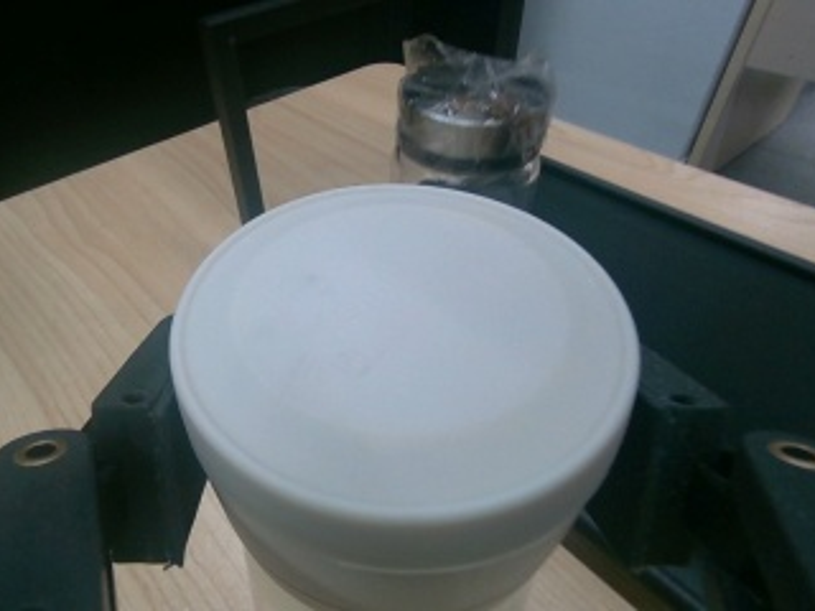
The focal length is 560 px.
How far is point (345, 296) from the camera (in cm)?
7.7
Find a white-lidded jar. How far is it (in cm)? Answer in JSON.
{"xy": [403, 342], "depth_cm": 7.1}
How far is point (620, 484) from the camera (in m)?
0.078
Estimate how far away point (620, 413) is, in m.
0.063
